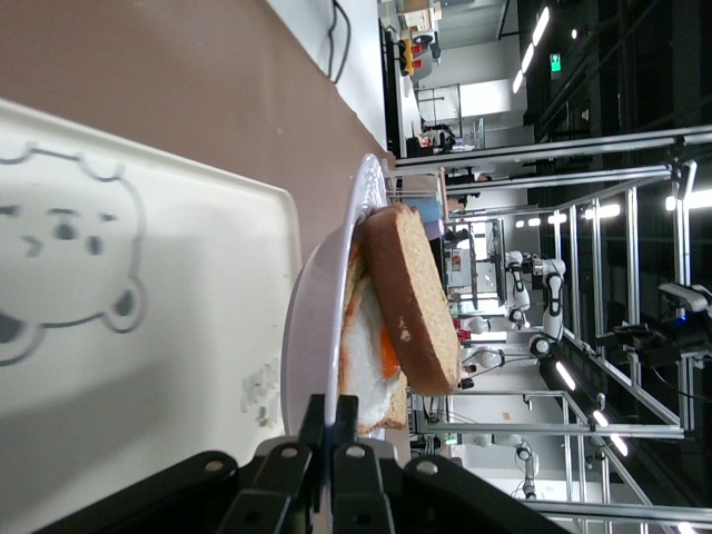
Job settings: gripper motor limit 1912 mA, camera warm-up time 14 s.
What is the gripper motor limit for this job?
The gripper motor limit is 1912 mA.
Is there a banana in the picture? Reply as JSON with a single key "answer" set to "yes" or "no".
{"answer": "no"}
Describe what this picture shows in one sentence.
A black gripper is at a pale bowl or plate holding a bread sandwich with a white and orange filling, beside a cream tray with a cartoon animal drawing, in a large room with metal frames and white robot arms.
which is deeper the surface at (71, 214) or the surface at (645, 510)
The surface at (645, 510) is deeper.
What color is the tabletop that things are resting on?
The tabletop is a plain brown color.
